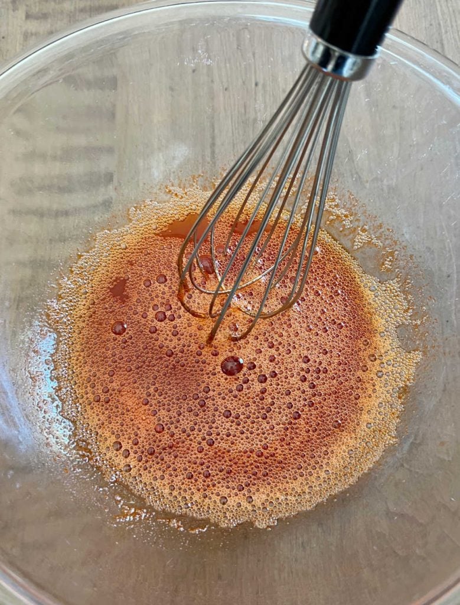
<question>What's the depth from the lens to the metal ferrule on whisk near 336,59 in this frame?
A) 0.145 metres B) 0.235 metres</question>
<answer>B) 0.235 metres</answer>
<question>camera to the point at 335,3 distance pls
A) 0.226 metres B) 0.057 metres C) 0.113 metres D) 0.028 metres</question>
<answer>A) 0.226 metres</answer>
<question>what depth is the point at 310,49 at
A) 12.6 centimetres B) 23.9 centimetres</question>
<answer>B) 23.9 centimetres</answer>
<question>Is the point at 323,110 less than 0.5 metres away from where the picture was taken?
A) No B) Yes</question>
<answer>B) Yes</answer>
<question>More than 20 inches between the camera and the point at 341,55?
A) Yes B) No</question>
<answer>B) No</answer>
